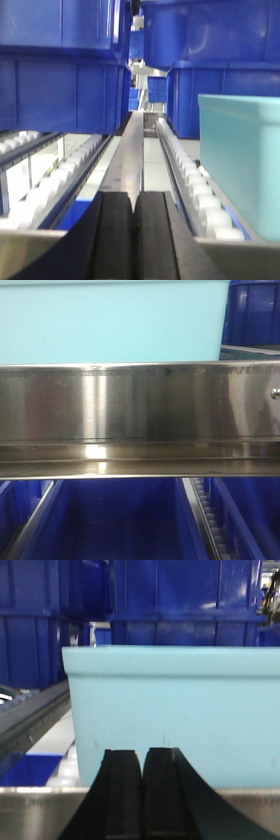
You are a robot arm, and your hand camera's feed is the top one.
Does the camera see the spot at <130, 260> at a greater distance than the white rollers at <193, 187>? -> no
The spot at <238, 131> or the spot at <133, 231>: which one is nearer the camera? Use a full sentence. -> Comparing the spot at <238, 131> and the spot at <133, 231>, the smaller distance from the camera belongs to the spot at <133, 231>.
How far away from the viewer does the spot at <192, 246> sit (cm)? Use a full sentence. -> From where the picture was taken, the spot at <192, 246> is about 8.0cm away.
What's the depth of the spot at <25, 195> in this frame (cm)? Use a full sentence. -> The spot at <25, 195> appears at a camera distance of 31.4cm.
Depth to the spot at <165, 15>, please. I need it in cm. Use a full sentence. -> The camera is separated from the spot at <165, 15> by 70.5cm.
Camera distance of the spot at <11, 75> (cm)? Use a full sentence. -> Along the camera's viewing axis, the spot at <11, 75> is 61.9cm out.
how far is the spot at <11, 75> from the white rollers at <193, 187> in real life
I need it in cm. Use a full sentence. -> distance from the white rollers at <193, 187> to the spot at <11, 75> is roughly 47.7cm
